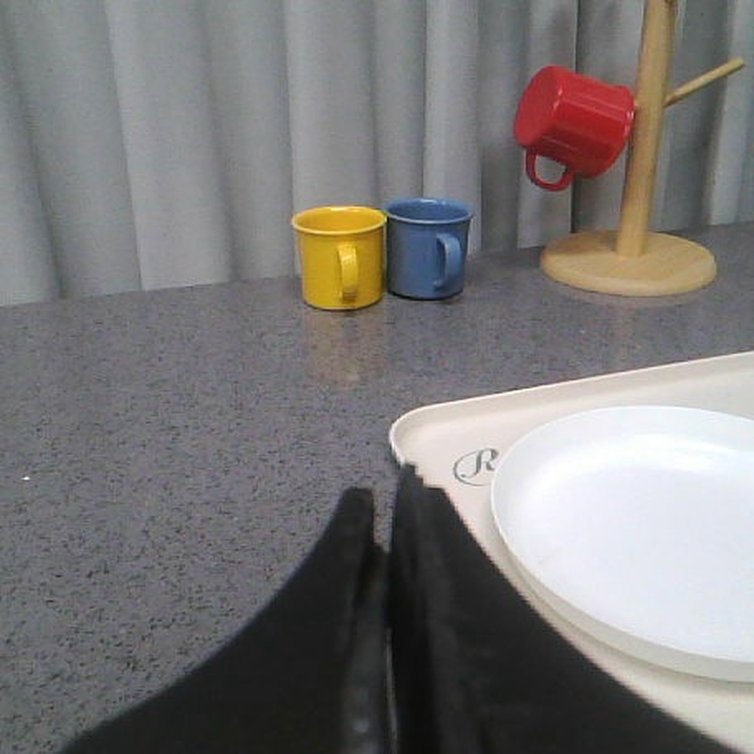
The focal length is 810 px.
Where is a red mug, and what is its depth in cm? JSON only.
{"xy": [574, 116], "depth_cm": 61.8}
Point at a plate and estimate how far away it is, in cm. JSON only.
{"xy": [715, 544], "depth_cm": 36.9}
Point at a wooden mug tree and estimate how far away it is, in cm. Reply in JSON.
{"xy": [634, 260], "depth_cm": 71.0}
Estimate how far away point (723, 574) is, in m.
0.350
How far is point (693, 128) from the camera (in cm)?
80.7
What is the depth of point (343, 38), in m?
0.661
